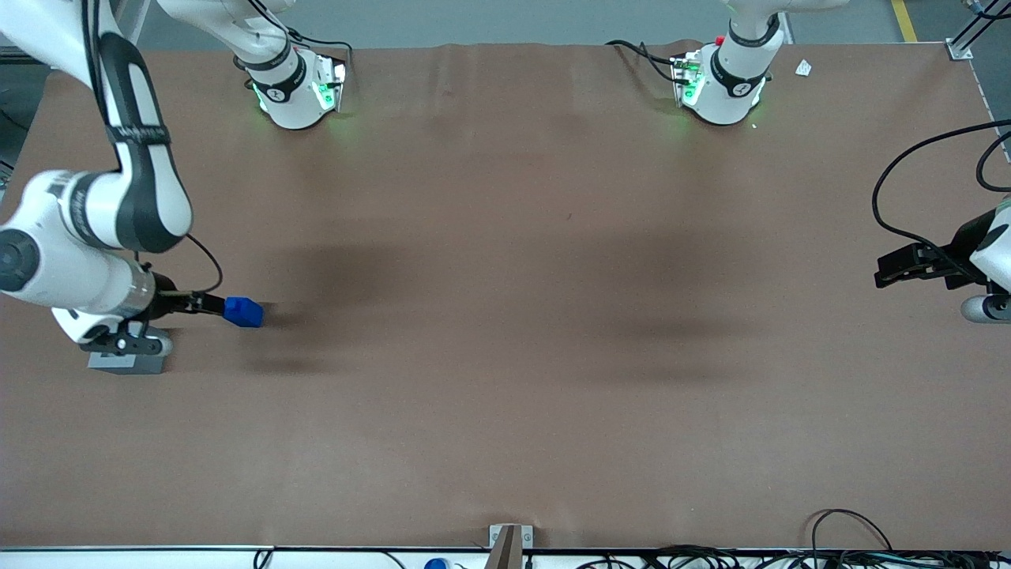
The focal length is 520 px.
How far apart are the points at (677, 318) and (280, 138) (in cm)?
102.9
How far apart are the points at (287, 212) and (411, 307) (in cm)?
38.8
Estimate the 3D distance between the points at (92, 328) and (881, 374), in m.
1.384
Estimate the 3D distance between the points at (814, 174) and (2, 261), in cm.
146.1
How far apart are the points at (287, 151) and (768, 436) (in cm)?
125.1
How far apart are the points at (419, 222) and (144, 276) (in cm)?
57.3
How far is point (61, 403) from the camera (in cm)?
106.4
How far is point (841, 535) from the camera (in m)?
0.953
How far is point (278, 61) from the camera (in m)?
1.114
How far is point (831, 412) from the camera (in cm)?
103.1
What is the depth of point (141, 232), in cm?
63.8
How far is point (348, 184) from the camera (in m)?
1.244
